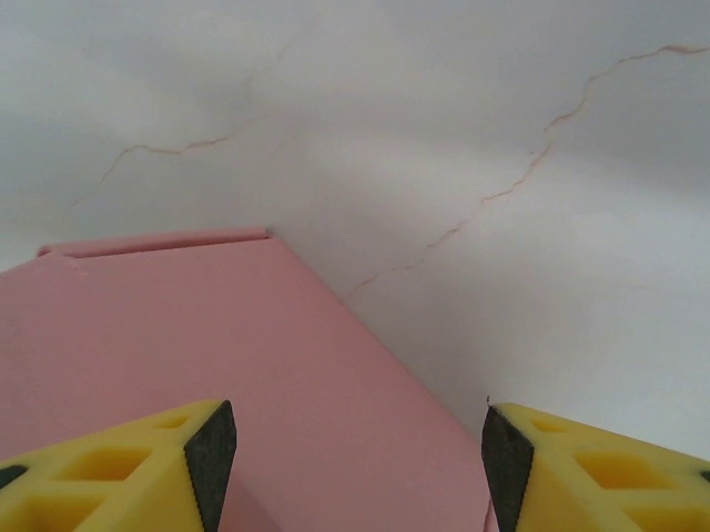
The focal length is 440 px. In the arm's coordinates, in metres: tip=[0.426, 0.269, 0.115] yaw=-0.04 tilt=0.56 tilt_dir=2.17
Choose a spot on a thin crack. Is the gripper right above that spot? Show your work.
Thin crack: at (671, 49)
Where the gripper would land: (438, 338)
Error right in the picture ~ 0.081 m
Error up in the picture ~ 0.107 m
Picture right, in the arm's axes = (cos(yaw), sin(yaw)) = (cos(-0.04), sin(-0.04)) = (0.999, -0.040)
Picture up, in the arm's axes = (-sin(yaw), cos(yaw)) = (0.040, 0.999)
Move = error right * picture right + error up * picture up = 0.081 * (0.999, -0.040) + 0.107 * (0.040, 0.999) = (0.085, 0.104) m
New position = tip + move = (0.426, 0.269) + (0.085, 0.104) = (0.511, 0.373) m
Length of the move = sqrt(0.085**2 + 0.104**2) = 0.134 m
Lined up (within 0.02 m)? 0.134 >= 0.02, so no
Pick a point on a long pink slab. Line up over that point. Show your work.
Long pink slab: at (124, 329)
Where the gripper would land: (438, 338)
Error right in the picture ~ -0.069 m
Error up in the picture ~ 0.015 m
Picture right, in the arm's axes = (cos(yaw), sin(yaw)) = (cos(-0.04), sin(-0.04)) = (0.999, -0.040)
Picture up, in the arm's axes = (-sin(yaw), cos(yaw)) = (0.040, 0.999)
Move = error right * picture right + error up * picture up = -0.069 * (0.999, -0.040) + 0.015 * (0.040, 0.999) = (-0.068, 0.018) m
New position = tip + move = (0.426, 0.269) + (-0.068, 0.018) = (0.358, 0.287) m
Length of the move = sqrt((-0.068)**2 + 0.018**2) = 0.070 m
Lined up before moving (within 0.02 m)? 0.070 >= 0.02, so no
